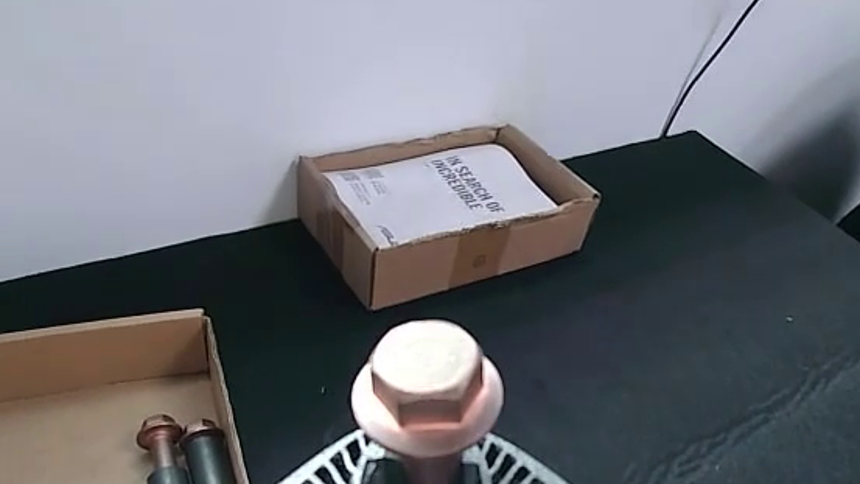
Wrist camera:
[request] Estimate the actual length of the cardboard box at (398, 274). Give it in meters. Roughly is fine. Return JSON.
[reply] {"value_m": 0.21}
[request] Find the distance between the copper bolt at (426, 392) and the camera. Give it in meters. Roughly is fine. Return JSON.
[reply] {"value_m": 0.10}
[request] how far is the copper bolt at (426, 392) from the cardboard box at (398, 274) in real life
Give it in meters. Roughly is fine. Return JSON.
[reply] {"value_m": 0.35}
